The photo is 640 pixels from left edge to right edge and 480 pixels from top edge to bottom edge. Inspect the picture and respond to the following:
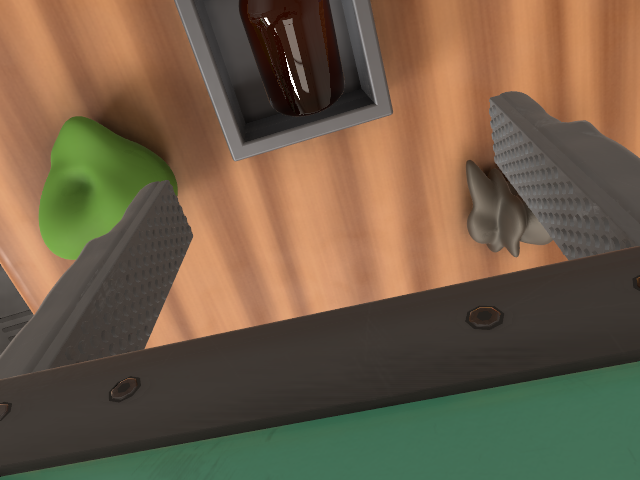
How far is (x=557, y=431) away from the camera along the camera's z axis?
0.166ft

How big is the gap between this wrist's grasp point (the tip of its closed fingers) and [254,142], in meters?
0.139

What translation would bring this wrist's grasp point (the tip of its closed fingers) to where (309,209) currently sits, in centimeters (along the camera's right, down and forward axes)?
(-1.1, 0.1, 20.6)

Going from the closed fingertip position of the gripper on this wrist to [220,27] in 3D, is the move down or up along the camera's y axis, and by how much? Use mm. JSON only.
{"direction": "up", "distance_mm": 106}

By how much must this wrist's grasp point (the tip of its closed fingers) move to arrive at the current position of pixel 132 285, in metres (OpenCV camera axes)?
(-0.055, 0.036, -0.040)

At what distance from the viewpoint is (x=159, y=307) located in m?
0.157

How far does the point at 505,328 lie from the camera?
0.214 feet

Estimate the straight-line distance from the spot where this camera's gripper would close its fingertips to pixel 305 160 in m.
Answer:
0.192

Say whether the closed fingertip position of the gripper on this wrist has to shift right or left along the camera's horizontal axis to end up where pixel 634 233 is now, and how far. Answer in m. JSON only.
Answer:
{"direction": "right", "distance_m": 0.051}

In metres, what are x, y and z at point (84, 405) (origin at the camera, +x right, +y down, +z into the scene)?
(-0.033, 0.023, 0.074)

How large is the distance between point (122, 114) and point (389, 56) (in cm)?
17.9

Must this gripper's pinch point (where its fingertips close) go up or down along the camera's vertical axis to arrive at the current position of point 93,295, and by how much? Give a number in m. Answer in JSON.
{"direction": "down", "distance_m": 0.037}

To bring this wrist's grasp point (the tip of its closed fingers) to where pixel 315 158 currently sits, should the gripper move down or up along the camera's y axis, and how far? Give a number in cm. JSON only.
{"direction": "up", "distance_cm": 3.4}

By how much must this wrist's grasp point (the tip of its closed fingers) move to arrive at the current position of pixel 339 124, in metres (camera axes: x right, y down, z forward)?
(0.008, -0.044, 0.128)

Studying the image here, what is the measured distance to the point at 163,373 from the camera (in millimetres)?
75

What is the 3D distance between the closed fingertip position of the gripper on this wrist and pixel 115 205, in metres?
0.177

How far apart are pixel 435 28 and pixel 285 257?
192 millimetres

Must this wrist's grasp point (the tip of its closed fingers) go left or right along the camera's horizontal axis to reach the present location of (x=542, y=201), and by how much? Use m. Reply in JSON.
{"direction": "right", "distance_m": 0.053}

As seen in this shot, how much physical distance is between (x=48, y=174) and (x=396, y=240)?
245 millimetres

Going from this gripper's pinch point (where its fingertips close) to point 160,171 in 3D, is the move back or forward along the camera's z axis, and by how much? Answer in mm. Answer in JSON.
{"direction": "forward", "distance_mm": 141}
